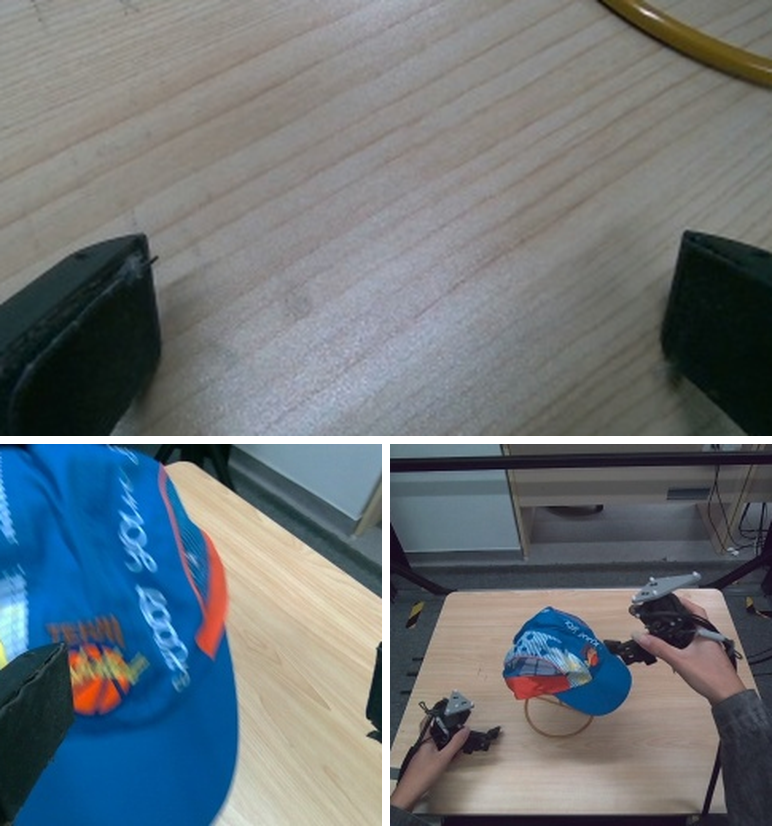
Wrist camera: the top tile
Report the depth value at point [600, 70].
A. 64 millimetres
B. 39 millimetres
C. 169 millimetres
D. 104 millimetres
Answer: C. 169 millimetres
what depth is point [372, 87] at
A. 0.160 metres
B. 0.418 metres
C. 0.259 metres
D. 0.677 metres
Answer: A. 0.160 metres
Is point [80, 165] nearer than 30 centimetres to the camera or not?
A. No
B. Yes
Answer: B. Yes
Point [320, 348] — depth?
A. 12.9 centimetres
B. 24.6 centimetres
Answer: A. 12.9 centimetres
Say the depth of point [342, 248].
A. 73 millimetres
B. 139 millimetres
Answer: B. 139 millimetres
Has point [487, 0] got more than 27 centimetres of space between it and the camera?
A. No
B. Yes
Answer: A. No
